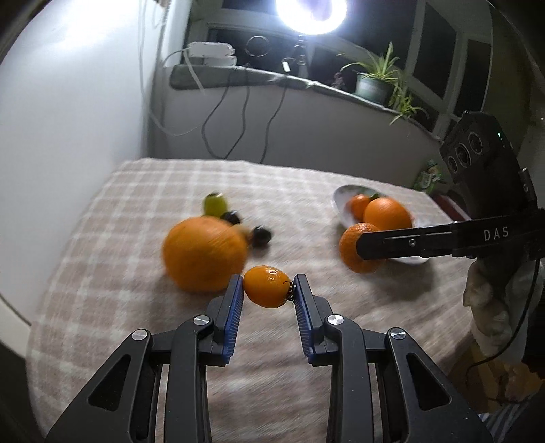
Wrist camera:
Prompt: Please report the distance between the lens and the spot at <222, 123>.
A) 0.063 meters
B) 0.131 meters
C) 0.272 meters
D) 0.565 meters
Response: D

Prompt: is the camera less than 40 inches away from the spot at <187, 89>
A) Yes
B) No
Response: A

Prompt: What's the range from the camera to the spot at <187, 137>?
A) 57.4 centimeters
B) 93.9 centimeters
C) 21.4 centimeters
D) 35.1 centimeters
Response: A

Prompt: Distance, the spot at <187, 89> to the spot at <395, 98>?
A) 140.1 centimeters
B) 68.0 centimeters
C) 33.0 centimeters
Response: B

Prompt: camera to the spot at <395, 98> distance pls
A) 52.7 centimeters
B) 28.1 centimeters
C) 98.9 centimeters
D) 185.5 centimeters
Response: A

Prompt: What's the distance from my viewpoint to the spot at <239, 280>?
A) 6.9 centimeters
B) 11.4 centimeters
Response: B

